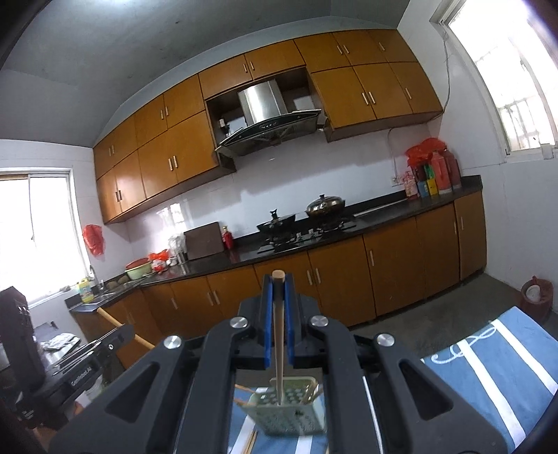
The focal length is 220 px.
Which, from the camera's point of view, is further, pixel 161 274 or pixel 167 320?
pixel 161 274

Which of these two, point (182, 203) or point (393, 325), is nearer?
point (393, 325)

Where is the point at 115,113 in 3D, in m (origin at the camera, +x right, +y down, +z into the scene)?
(-1.883, -1.322, 1.677)

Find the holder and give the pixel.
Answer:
[296,417]

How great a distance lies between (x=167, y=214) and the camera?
2.080 m

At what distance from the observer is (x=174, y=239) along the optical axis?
197.1 centimetres

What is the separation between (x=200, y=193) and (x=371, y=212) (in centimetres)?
158.9

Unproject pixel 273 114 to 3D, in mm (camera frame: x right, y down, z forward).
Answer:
(-38, -885, 1511)

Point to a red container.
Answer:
(535, 297)

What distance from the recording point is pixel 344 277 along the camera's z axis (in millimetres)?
1352

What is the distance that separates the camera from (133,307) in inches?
56.30

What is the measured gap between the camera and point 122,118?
1.678m

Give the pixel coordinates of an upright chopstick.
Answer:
[279, 335]

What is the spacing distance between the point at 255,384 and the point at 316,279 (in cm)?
82.9

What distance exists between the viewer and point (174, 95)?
59.52 inches

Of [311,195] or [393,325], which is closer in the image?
[393,325]

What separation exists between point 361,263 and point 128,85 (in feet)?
8.780

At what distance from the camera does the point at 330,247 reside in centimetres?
133.7

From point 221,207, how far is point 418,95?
2080 mm

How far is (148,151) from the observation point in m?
1.618
